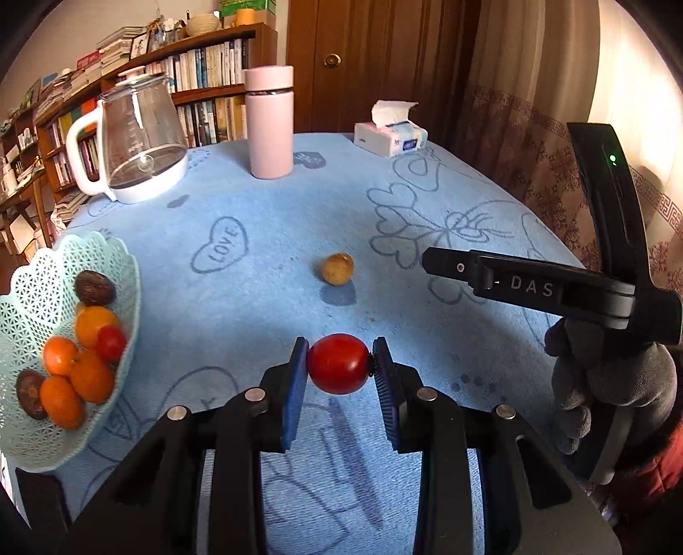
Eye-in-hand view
**Question:** Which side of the mint lattice fruit basket at (123, 273) would you tap to send it toward the middle of the picture, right or left?
**Answer:** left

**Question:** Judging sizes from this photo as if everything were the same distance away, would you overestimate or underestimate the size of the pink tumbler relative to the red cherry tomato at (338, 363)?
**Answer:** underestimate

**Question:** If the red cherry tomato at (338, 363) and the pink tumbler swapped places, would the red cherry tomato at (338, 363) end up farther from the camera than it is now?
**Answer:** yes

